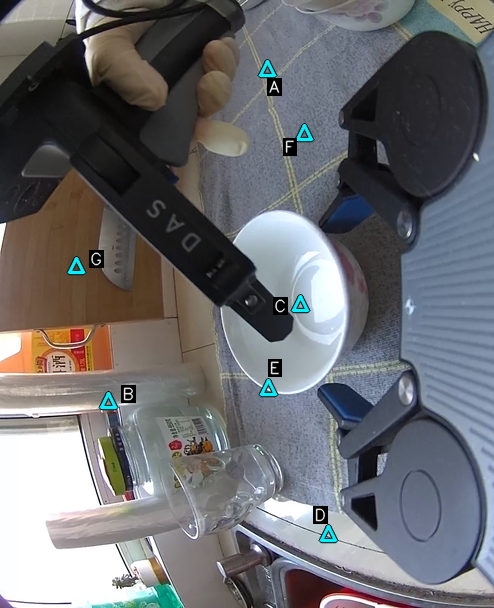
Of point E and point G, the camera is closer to point E.
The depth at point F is 210 millimetres.
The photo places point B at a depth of 289 millimetres.
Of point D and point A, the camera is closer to point D.
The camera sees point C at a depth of 207 millimetres.
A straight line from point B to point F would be 346 millimetres long.
